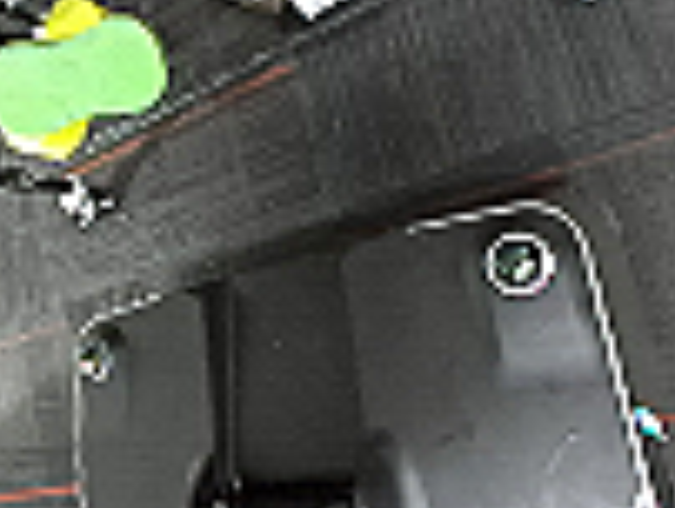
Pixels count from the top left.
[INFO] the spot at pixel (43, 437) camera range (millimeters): 1182
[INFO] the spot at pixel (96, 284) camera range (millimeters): 1124
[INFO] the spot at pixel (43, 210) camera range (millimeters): 1196
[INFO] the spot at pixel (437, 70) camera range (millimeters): 829
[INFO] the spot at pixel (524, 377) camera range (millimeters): 500
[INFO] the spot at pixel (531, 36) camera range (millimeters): 773
